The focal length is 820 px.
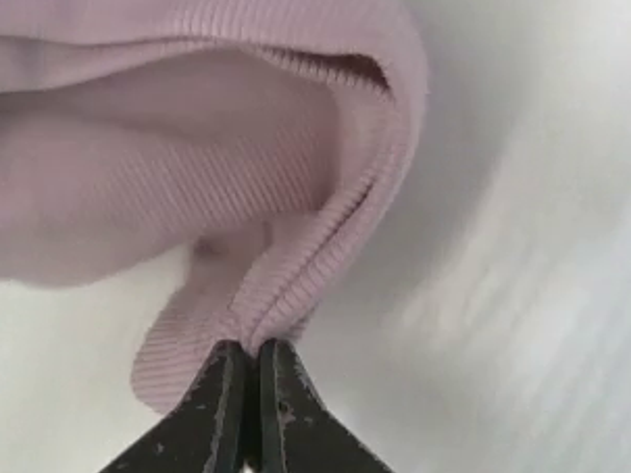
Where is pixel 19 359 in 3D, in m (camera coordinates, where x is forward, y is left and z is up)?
(0.215, 0.079, -0.033)

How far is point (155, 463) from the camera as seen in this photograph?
0.089 meters

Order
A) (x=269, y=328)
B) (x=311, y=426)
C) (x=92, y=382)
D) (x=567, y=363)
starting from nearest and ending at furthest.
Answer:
(x=311, y=426) < (x=269, y=328) < (x=567, y=363) < (x=92, y=382)

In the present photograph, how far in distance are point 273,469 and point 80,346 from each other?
13.2cm

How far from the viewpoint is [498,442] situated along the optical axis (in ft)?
0.574

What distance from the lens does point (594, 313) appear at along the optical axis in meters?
0.172

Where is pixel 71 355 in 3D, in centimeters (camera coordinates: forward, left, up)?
(21.0, 6.4, -3.1)

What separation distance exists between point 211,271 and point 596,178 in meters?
0.089

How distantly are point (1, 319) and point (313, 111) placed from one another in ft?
0.359

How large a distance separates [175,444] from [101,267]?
103 millimetres

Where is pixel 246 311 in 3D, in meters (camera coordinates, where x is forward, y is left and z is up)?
(0.155, 0.013, -0.014)

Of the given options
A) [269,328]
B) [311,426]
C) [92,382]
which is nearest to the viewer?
[311,426]

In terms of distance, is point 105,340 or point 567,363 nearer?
point 567,363

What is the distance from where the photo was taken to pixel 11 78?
0.158 metres

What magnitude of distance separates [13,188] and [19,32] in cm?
3.5

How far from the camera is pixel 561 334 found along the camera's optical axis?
0.173m

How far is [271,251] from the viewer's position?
6.92 inches

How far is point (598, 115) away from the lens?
0.176 metres

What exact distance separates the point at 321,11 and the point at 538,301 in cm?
7.7

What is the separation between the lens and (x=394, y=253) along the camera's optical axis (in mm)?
187

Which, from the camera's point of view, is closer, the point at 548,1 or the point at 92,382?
the point at 548,1

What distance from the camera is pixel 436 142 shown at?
0.186 meters

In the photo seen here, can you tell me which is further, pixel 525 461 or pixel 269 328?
pixel 525 461
